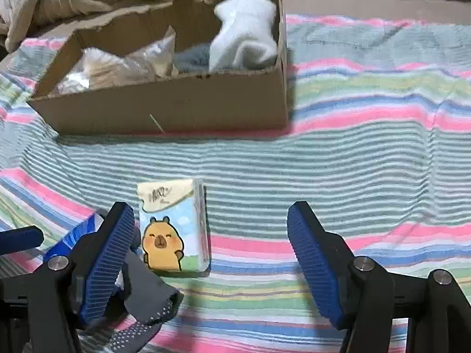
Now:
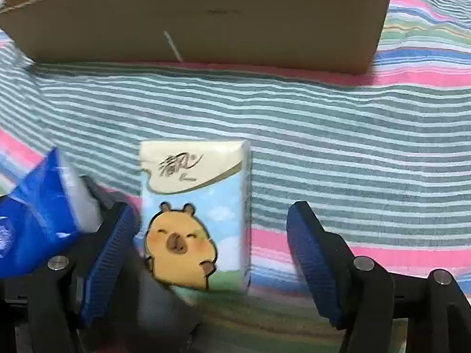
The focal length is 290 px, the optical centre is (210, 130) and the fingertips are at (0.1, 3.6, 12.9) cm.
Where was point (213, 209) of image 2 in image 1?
[179, 218]
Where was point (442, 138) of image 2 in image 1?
[340, 163]
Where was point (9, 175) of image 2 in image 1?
[46, 213]
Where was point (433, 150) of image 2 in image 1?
[334, 172]
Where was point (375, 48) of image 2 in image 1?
[290, 109]
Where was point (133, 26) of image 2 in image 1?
[130, 112]
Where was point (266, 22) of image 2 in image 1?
[209, 105]
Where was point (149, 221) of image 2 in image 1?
[144, 230]
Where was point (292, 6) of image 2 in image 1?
[221, 95]
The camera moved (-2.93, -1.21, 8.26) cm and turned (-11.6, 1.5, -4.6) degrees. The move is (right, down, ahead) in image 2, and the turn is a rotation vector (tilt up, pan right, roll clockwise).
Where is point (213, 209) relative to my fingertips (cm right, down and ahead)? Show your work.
Same point in image 1: (179, 218)
Lens distortion: small
Corrected for the turn = (179, 218) rotated by (11.6, -1.5, 4.6) degrees = (168, 154)
Disparity in y = 154 − 209 = -55 px
Pixels from centre = 154 − 130 = 24 px
Depth = (focal length × move down − pixels from centre × move ahead) / disparity = (290 × (-1.21) − 24 × 8.26) / (-55) = (-350.9 − 198.24) / (-55) = -549.14 / (-55) = 10.0 cm
Right of the camera = (x − centre x) × depth / focal length = (213 − 210) × 10.0 / 290 = 0.1 cm
Down from the camera = (y − centre y) × depth / focal length = (209 − 130) × 10.0 / 290 = 2.7 cm
Offset = (right, down, depth) − fingertips = (0.1, 2.7, 10.0) − (0.1, 3.6, 12.9) = (0.0, -0.9, -2.9) cm
Is that point where the fingertips would close? maybe
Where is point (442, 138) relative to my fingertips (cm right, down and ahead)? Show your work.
Same point in image 1: (340, 163)
Lens distortion: too large to triangulate
Estimated depth ≈ 11.1 cm
Right of the camera ≈ 11.6 cm
Down from the camera ≈ 0.4 cm
Offset = (right, down, depth) − fingertips = (11.6, 0.4, 11.1) − (0.1, 3.6, 12.9) = (11.5, -3.2, -1.8) cm
Is that point where the fingertips would close? no
